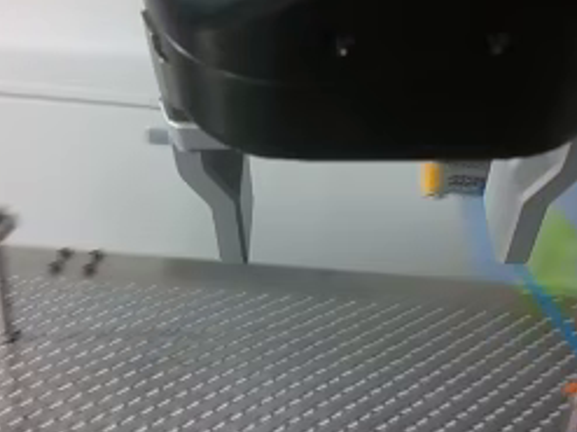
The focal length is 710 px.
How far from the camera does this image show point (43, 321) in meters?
0.579

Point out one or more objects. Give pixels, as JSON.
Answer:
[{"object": "cable", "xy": [561, 325]}]

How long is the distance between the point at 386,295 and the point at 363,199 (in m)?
0.500

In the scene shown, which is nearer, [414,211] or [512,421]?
[512,421]

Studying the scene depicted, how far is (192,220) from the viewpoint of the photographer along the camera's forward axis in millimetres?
1171

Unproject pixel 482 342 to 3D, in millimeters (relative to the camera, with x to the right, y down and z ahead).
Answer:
(164, 107, 594)

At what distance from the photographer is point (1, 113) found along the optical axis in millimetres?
1111

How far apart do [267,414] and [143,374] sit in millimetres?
99

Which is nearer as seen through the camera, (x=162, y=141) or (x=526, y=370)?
(x=526, y=370)

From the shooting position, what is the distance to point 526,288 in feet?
2.267

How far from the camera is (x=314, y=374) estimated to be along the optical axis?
53.6 centimetres

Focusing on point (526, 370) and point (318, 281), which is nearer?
point (526, 370)

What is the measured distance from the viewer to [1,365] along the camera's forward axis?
1.709 ft

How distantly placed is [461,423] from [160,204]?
0.763m

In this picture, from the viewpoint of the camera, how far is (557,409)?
1.686ft

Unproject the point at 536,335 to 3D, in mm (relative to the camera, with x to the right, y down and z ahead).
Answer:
(216, 104, 611)

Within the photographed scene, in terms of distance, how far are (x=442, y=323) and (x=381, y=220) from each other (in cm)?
55.0

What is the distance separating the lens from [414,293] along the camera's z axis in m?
0.665
